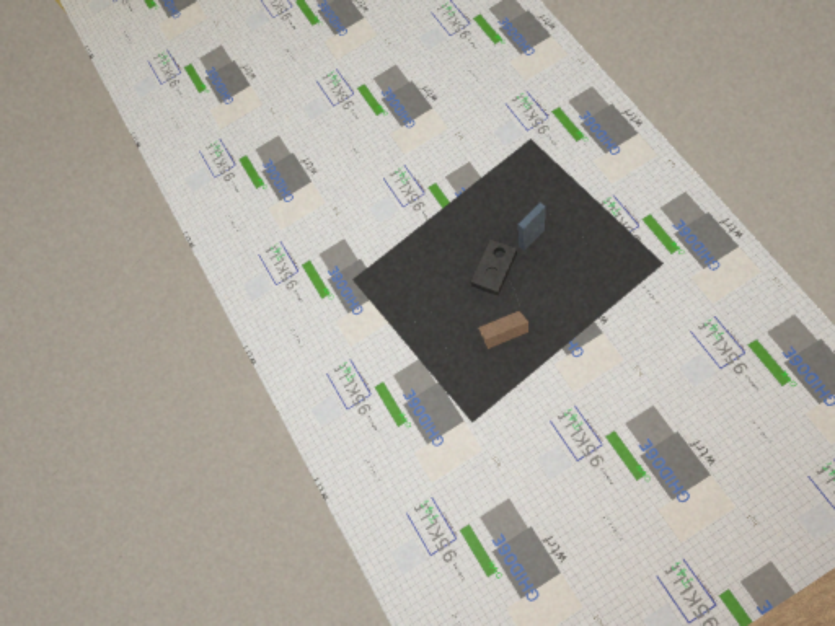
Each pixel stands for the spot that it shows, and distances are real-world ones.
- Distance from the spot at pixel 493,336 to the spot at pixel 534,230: 7 in
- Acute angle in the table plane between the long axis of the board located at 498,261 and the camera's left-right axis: 65°
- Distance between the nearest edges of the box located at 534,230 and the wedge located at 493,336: 4 in
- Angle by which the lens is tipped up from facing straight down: 21°
